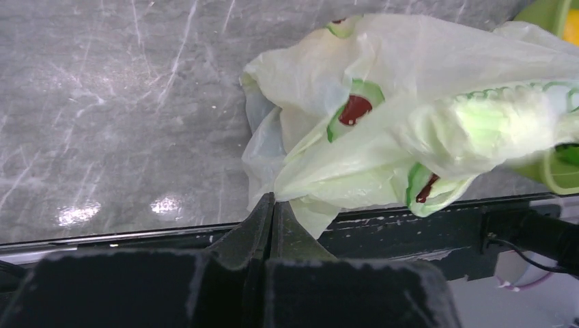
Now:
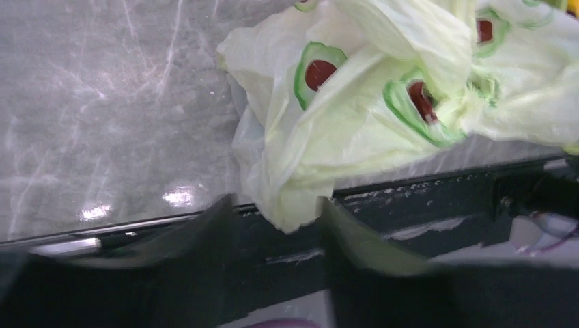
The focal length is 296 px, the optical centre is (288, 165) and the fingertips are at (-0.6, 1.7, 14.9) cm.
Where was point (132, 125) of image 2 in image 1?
[129, 133]
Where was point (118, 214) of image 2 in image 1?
[104, 225]
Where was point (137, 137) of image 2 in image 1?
[133, 145]
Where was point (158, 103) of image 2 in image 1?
[158, 113]
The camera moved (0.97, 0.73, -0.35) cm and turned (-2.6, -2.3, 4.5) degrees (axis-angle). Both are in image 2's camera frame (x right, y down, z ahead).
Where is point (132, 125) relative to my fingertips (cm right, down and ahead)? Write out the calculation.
In image 1: (129, 133)
Lens distortion: small
With the camera's turn undone = (129, 133) rotated by (2.6, 2.3, -4.5) degrees = (141, 132)
Disparity in x = 141 - 132 = 9 px, too small to triangulate
Estimated depth ≈ 26.6 cm
Right of the camera ≈ -14.2 cm
Down from the camera ≈ -3.7 cm
Offset = (right, down, depth) - fingertips = (-14.2, -3.7, 26.6) - (-0.6, 1.7, 14.9) = (-13.6, -5.4, 11.7) cm
Between the fingers? no
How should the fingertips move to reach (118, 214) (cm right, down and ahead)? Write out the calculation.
In image 1: (104, 225)
Lens distortion: small
With the camera's turn undone = (104, 225) rotated by (2.6, 2.3, -4.5) degrees = (126, 223)
Disparity in y = 223 - 214 = 9 px, too small to triangulate
Estimated depth ≈ 27.6 cm
Right of the camera ≈ -16.1 cm
Down from the camera ≈ 4.6 cm
Offset = (right, down, depth) - fingertips = (-16.1, 4.6, 27.6) - (-0.6, 1.7, 14.9) = (-15.5, 2.9, 12.7) cm
Between the fingers? no
